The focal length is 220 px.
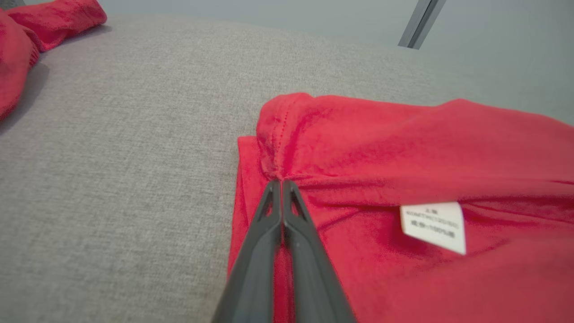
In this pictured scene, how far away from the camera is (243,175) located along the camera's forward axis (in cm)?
11.7

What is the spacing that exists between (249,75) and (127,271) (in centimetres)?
16.1

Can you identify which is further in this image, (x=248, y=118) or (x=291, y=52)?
(x=291, y=52)

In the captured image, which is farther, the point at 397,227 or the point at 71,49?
the point at 71,49

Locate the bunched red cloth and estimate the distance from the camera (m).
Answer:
(403,148), 0.133 m

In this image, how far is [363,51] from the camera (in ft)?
0.846

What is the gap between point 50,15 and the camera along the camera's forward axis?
0.187 metres

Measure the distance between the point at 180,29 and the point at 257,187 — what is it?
0.800ft

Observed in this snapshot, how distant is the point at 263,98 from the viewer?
0.166 m

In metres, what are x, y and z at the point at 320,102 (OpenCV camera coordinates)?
(0.022, -0.045, 0.143)

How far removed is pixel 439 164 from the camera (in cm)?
12.9

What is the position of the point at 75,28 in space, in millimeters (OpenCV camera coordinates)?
(-214, -144, 205)

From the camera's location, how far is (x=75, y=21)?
0.202 metres

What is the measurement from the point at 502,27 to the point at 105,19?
2.710 ft

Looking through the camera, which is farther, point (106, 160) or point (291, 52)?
point (291, 52)

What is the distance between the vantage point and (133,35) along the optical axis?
224mm

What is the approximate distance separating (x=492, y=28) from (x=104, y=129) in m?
0.821

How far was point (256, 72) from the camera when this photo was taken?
19.0 cm
